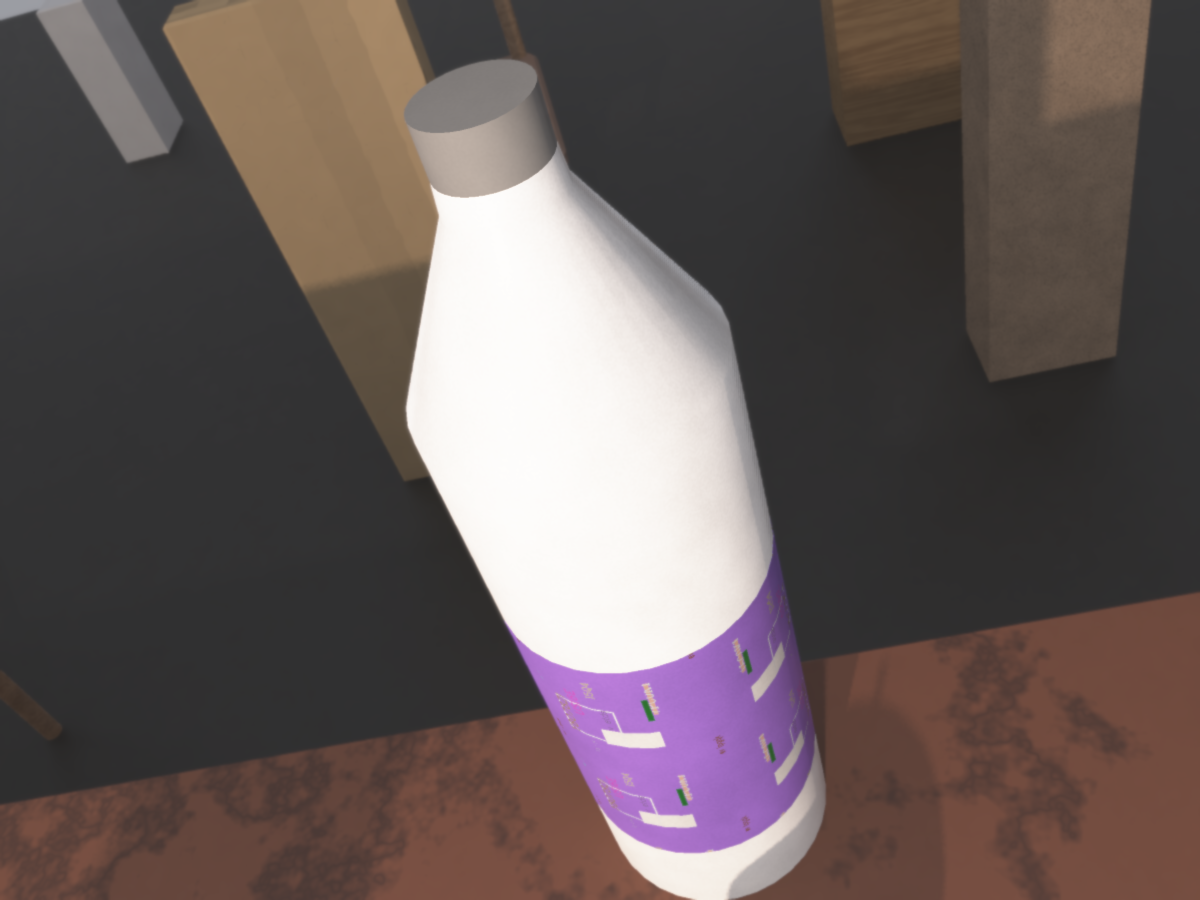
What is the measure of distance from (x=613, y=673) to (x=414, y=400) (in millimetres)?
97

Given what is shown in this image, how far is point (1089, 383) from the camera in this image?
173.6 cm

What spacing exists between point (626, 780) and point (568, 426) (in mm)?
156

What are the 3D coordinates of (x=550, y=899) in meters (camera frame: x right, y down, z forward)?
(-0.019, 0.176, 0.438)

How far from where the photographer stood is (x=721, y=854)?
39.6cm

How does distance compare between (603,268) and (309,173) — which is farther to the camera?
(309,173)

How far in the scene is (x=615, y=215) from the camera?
0.874 feet

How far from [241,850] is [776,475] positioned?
1.351 metres

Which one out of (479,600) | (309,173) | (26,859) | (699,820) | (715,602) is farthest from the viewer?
(479,600)

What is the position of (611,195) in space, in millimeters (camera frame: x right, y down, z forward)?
(25, -558, 2454)

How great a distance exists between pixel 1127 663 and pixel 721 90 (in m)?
2.405

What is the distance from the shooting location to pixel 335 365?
7.409ft

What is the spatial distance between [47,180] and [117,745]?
216.7cm

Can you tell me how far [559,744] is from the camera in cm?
48.6

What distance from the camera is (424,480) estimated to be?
1952 mm

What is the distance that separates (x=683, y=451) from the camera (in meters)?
0.269

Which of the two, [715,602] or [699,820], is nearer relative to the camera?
[715,602]

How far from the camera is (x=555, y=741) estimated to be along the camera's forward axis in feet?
1.600

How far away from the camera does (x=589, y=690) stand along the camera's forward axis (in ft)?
1.075

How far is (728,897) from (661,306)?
0.257 metres

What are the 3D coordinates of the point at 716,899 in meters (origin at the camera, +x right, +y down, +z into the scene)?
(0.044, 0.169, 0.421)

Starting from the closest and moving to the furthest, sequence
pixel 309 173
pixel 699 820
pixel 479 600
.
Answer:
1. pixel 699 820
2. pixel 309 173
3. pixel 479 600
